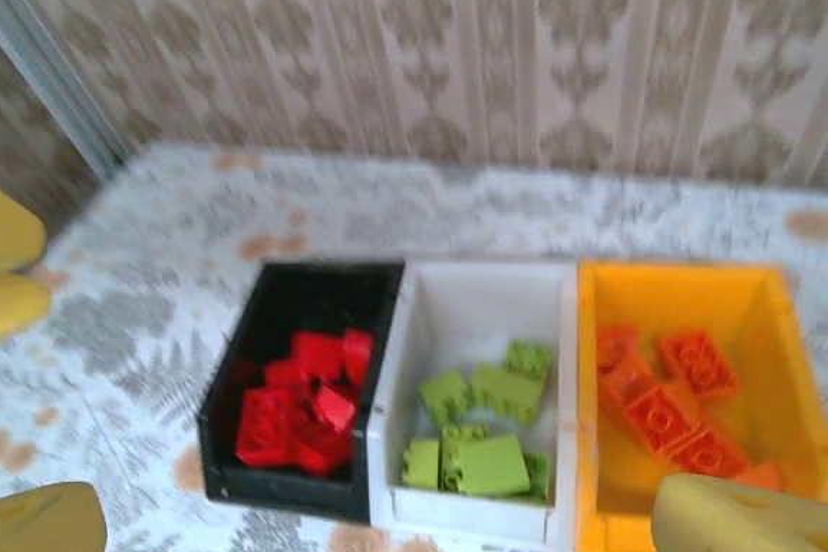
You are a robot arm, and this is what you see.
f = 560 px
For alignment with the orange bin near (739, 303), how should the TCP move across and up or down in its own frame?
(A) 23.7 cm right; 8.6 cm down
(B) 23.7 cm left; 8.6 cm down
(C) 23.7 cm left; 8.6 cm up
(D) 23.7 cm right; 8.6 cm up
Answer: (A) 23.7 cm right; 8.6 cm down
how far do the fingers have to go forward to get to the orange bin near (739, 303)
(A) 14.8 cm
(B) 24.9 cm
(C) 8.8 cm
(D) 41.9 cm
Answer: (B) 24.9 cm
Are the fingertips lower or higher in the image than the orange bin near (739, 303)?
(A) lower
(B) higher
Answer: (A) lower
